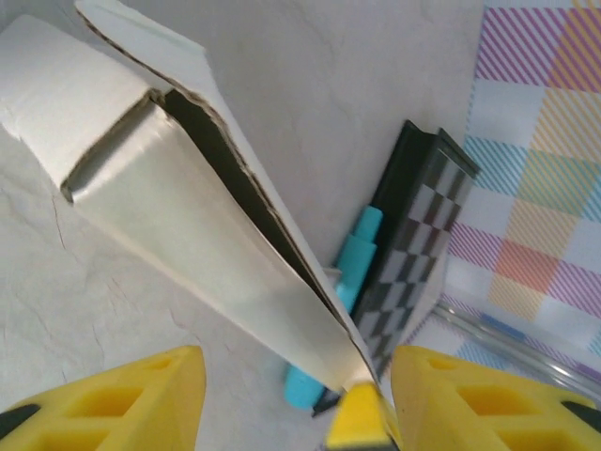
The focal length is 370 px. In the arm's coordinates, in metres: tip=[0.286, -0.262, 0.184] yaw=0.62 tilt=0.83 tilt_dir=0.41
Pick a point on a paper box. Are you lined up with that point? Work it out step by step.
Paper box: at (188, 207)
Where the gripper would land if lowered vertically: (225, 308)
Error right in the picture ≈ -0.007 m
Error up in the picture ≈ 0.039 m
Picture right, in the arm's axes = (cos(yaw), sin(yaw)) = (cos(0.62), sin(0.62)) = (0.814, 0.581)
Picture up, in the arm's axes = (-sin(yaw), cos(yaw)) = (-0.581, 0.814)
Move = error right × picture right + error up × picture up = -0.007 × (0.814, 0.581) + 0.039 × (-0.581, 0.814) = (-0.028, 0.028) m
Goal = tip + move = (0.286, -0.262) + (-0.028, 0.028) = (0.258, -0.234) m
Length of the move = √((-0.028)² + 0.028²) = 0.040 m
Lined up (within 0.02 m)? 0.040 ≥ 0.02, so no
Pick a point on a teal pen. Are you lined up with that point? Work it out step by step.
Teal pen: at (353, 266)
Where the gripper would land if lowered vertically: (225, 308)
Error right in the picture ≈ 0.219 m
Error up in the picture ≈ -0.177 m (measured in the arm's xy plane; from this camera angle, the point appears above the landing spot)
Picture right, in the arm's axes = (cos(yaw), sin(yaw)) = (cos(0.62), sin(0.62)) = (0.814, 0.581)
Picture up, in the arm's axes = (-sin(yaw), cos(yaw)) = (-0.581, 0.814)
Move = error right × picture right + error up × picture up = 0.219 × (0.814, 0.581) + (-0.177) × (-0.581, 0.814) = (0.281, -0.017) m
Goal = tip + move = (0.286, -0.262) + (0.281, -0.017) = (0.567, -0.279) m
Length of the move = √(0.281² + (-0.017)²) = 0.282 m
Lined up (within 0.02 m)? 0.282 ≥ 0.02, so no
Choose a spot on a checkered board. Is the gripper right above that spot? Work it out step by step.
Checkered board: at (413, 235)
Where the gripper would land if lowered vertically: (225, 308)
Error right in the picture ≈ 0.310 m
Error up in the picture ≈ -0.176 m (measured in the arm's xy plane; from this camera angle, the point appears above the landing spot)
Picture right, in the arm's axes = (cos(yaw), sin(yaw)) = (cos(0.62), sin(0.62)) = (0.814, 0.581)
Picture up, in the arm's axes = (-sin(yaw), cos(yaw)) = (-0.581, 0.814)
Move = error right × picture right + error up × picture up = 0.310 × (0.814, 0.581) + (-0.176) × (-0.581, 0.814) = (0.355, 0.037) m
Goal = tip + move = (0.286, -0.262) + (0.355, 0.037) = (0.641, -0.225) m
Length of the move = √(0.355² + 0.037²) = 0.357 m
Lined up (within 0.02 m)? 0.357 ≥ 0.02, so no
